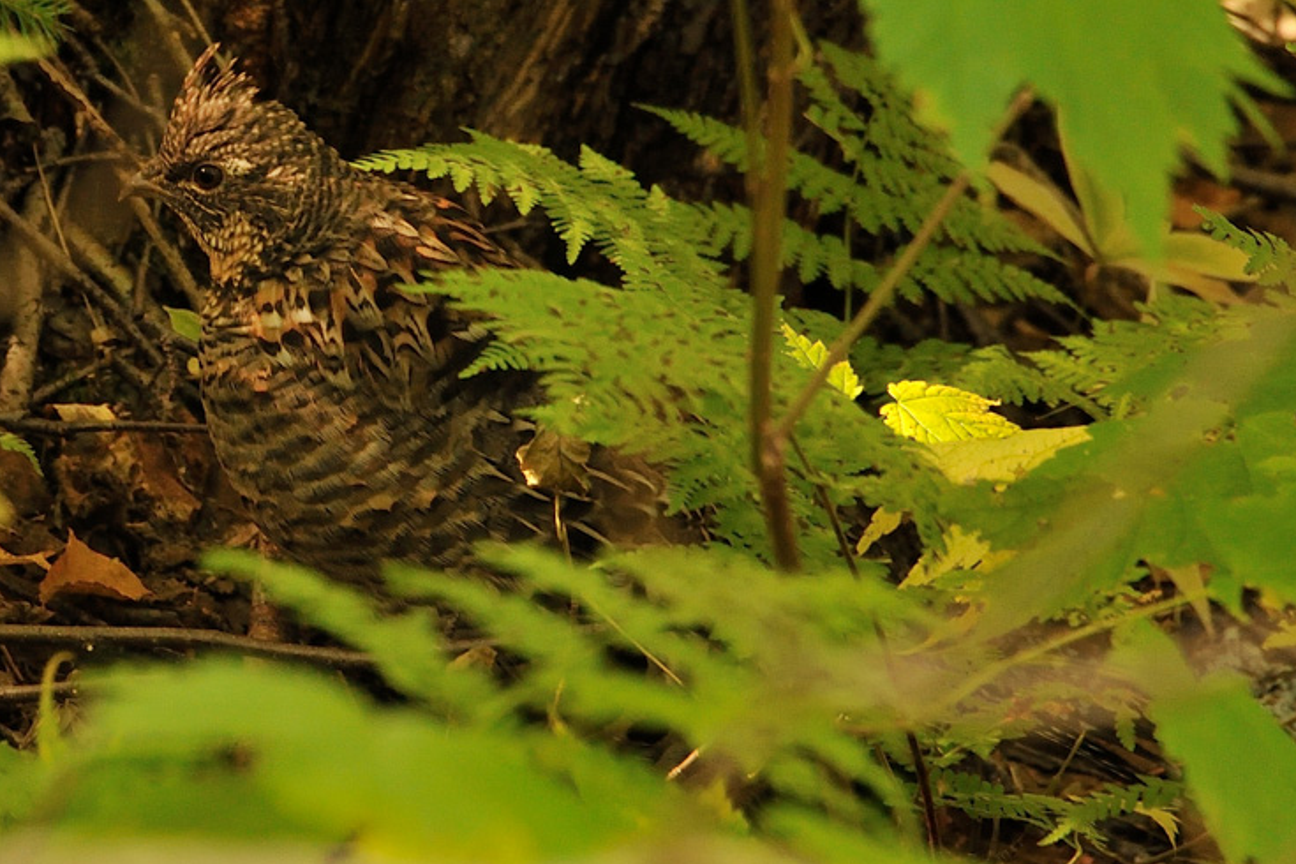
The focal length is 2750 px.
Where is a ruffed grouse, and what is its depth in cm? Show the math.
Location: (341, 346)
Opposite edges: (198, 64), (454, 563)
Size in the image = √((454 − 198)² + (563 − 64)²) = 561 px
True size ≈ 25.8 cm
Depth = focal length × true size ÷ size in the image = 2750 × 25.8 ÷ 561 = 126.5 cm
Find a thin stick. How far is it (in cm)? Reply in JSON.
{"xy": [143, 637], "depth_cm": 116.4}
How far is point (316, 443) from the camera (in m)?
1.239
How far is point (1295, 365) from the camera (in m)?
0.980
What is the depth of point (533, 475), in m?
1.212
